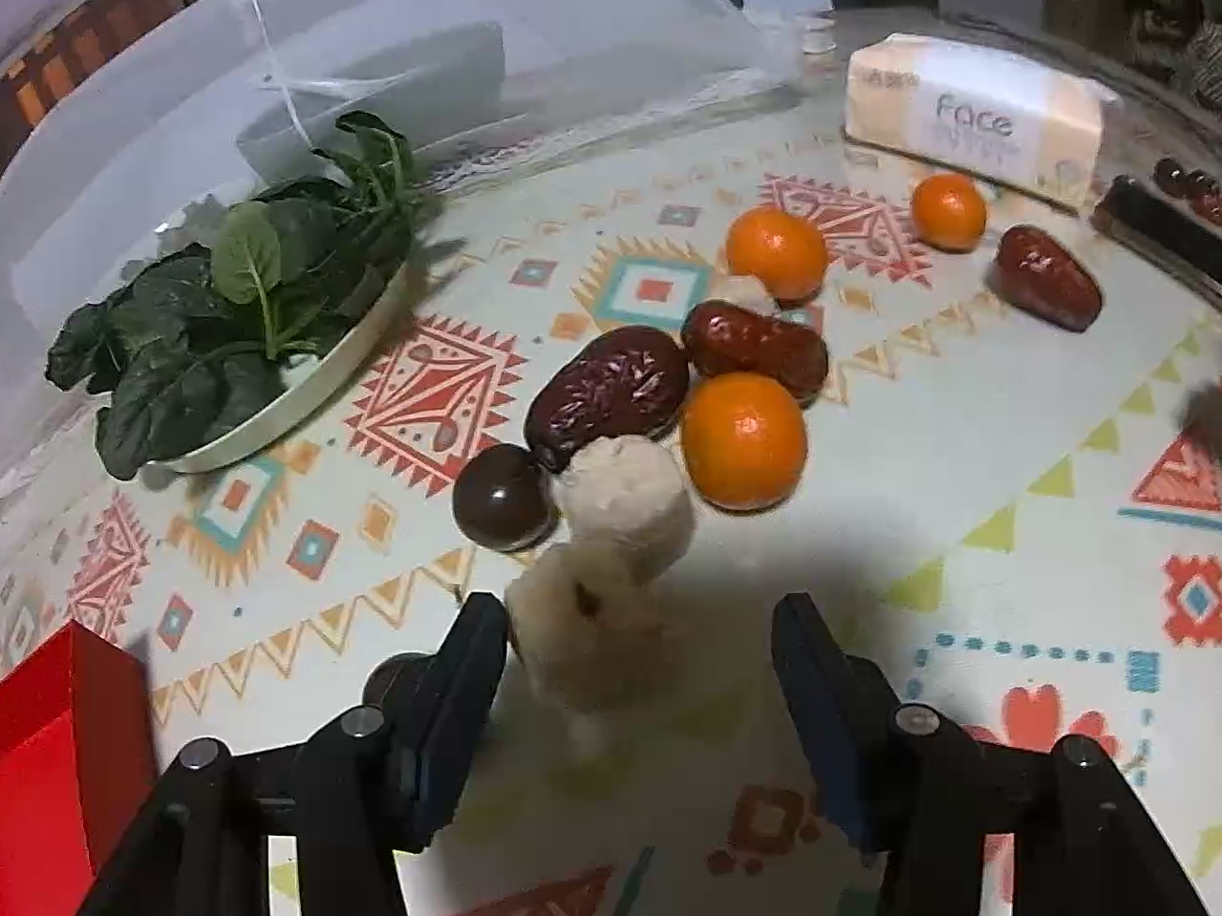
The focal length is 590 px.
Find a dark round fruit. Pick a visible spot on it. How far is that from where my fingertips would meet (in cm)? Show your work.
Where the fingertips would meet: at (639, 605), depth ≈ 13.1 cm
Dark round fruit: at (501, 502), depth ≈ 14.7 cm
Forward = object depth - fingertip depth = 14.7 - 13.1 = 1.6 cm
Right of the fingertips ≈ -3.5 cm
Down from the fingertips ≈ -2.2 cm
Straight-line distance = √(forward² + right² + down²) = √(1.6² + (-3.5)² + (-2.2)²) = 4.4 cm
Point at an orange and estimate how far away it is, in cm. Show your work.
Location: (745, 430)
Opposite edges: (733, 373), (755, 509)
Size in pixels = √((755 - 733)² + (509 - 373)²) = 138 px
True size ≈ 3.4 cm
Distance from the camera = focal length · true size / size in pixels = 590 · 3.4 / 138 = 14.5 cm
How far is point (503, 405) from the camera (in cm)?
19.5
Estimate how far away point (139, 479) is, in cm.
20.9
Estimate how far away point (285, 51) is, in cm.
28.5
